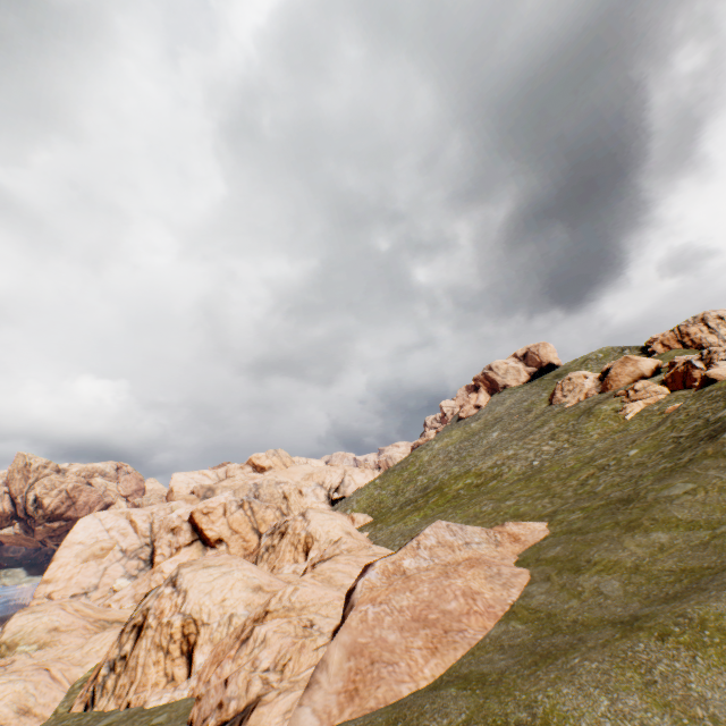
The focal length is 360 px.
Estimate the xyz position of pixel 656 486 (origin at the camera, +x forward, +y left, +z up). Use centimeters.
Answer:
(1655, -1337, -561)

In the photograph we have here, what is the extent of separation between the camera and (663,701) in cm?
467

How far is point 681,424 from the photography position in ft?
86.2

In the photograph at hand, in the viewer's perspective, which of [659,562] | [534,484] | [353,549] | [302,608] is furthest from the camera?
[534,484]

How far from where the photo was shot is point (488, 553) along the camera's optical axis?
55.2 feet

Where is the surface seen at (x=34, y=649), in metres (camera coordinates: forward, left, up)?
(30.41, 27.51, -23.99)

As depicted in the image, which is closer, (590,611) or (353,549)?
(590,611)

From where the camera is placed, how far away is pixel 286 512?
7575 centimetres

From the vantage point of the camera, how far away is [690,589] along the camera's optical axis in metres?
7.43

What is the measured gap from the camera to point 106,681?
802 inches

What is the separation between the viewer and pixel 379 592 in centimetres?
1225

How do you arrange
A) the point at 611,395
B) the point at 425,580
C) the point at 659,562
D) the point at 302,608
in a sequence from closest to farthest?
the point at 659,562
the point at 425,580
the point at 302,608
the point at 611,395

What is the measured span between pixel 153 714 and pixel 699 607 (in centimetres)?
2056

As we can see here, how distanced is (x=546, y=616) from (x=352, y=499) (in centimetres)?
7325

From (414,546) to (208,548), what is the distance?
67627 millimetres

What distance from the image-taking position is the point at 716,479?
13.9 metres

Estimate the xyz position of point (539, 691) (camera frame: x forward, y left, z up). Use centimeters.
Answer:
(554, -269, -501)

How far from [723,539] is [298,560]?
31299 millimetres

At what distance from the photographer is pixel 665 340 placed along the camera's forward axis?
77250 millimetres

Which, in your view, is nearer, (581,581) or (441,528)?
(581,581)

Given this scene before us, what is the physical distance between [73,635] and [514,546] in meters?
39.8

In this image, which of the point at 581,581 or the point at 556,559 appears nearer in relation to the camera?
the point at 581,581

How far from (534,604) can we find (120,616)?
1791 inches
